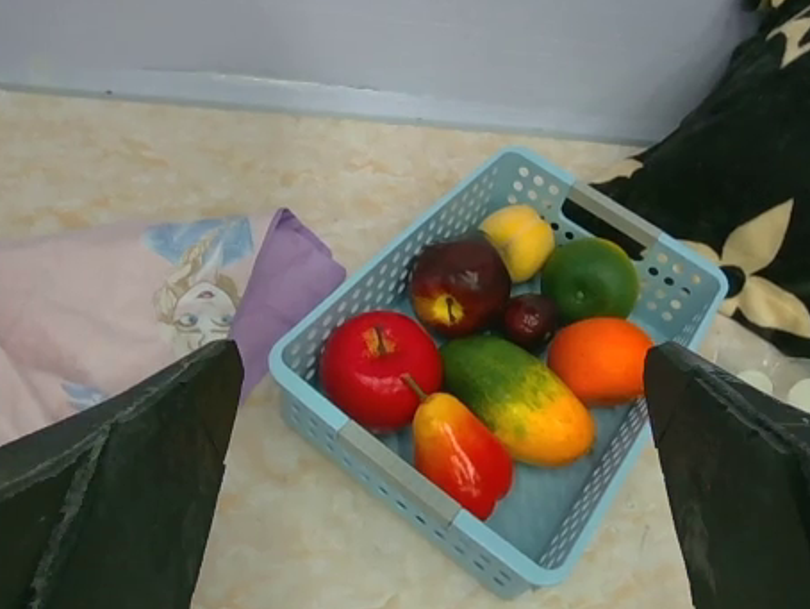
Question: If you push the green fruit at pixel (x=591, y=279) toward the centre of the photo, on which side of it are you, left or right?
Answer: right

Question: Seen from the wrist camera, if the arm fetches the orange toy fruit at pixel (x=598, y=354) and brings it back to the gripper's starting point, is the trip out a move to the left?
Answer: no

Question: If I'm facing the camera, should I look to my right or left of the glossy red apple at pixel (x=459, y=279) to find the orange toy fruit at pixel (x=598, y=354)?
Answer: left

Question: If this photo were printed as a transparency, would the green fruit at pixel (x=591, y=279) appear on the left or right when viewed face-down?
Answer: left

